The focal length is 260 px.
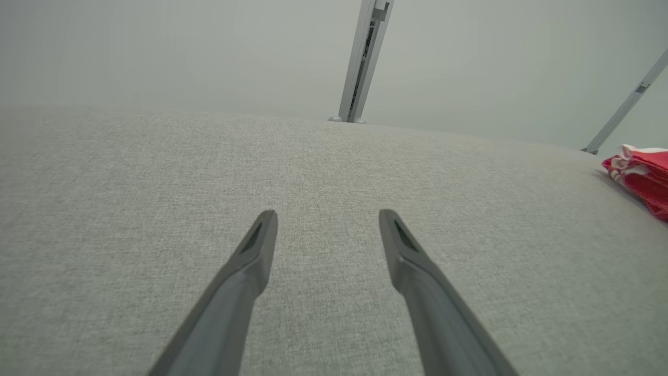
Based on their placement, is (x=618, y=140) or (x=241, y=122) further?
(x=618, y=140)

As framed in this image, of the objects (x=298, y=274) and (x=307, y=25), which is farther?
(x=307, y=25)

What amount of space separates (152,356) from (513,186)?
31.9 centimetres

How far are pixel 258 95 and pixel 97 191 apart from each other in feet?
1.61

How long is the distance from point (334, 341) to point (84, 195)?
178 mm

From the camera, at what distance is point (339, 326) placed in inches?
4.88

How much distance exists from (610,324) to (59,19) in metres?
0.83

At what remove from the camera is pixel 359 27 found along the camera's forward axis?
0.56 meters

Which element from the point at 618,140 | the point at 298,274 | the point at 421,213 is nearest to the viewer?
the point at 298,274

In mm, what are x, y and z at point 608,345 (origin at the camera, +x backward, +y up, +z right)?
(-140, -96, 163)

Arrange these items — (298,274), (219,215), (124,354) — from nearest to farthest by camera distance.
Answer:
(124,354) → (298,274) → (219,215)

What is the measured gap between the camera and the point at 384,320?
130mm

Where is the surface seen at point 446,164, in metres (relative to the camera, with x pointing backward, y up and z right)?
(-0.279, 0.019, 0.124)

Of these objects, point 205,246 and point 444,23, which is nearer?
point 205,246

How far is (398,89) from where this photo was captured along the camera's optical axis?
667mm

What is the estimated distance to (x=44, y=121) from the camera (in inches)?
9.04

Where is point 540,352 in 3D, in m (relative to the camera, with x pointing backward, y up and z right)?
(-0.130, -0.090, 0.110)

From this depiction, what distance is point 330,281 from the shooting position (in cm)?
14.1

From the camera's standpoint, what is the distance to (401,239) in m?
0.08

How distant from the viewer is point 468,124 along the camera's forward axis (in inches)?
30.62

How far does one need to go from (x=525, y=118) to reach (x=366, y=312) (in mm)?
938

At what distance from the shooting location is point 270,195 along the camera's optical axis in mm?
189

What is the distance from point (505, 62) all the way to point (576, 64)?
10.00 inches
